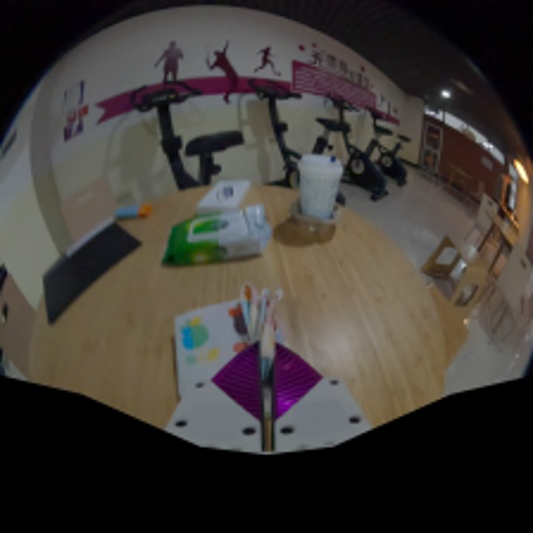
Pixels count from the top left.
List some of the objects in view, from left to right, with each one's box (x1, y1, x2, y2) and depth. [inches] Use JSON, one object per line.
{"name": "black exercise bike", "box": [131, 81, 243, 190], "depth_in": 31.6}
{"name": "green white wipes package", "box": [162, 205, 271, 266], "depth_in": 14.3}
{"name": "white paint-splattered notebook", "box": [174, 300, 247, 397], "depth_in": 8.8}
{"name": "white box", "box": [197, 181, 250, 214], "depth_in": 20.7}
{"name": "black exercise bike", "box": [247, 79, 345, 205], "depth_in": 56.2}
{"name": "white plastic cup", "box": [297, 155, 343, 219], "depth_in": 13.7}
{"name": "black exercise bike", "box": [314, 93, 388, 202], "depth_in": 105.5}

